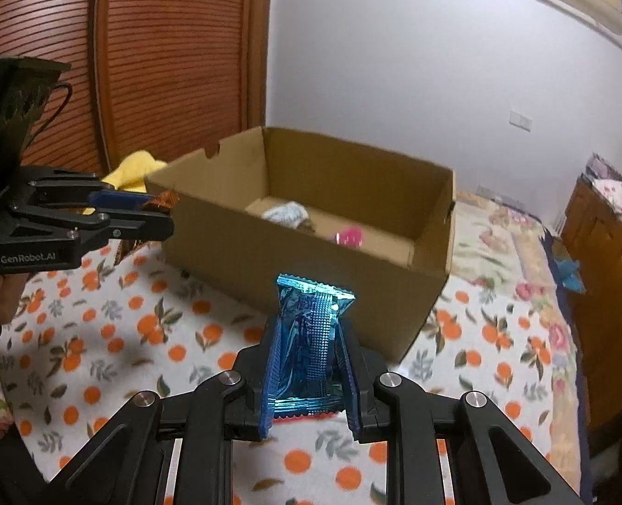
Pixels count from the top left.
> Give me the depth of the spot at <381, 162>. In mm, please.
376 millimetres
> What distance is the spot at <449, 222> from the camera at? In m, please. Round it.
0.23 metres
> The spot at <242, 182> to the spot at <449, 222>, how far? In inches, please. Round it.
12 inches
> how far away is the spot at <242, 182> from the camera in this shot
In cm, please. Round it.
42 centimetres
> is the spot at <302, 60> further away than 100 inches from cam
no
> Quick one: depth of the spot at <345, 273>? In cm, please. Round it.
20 centimetres
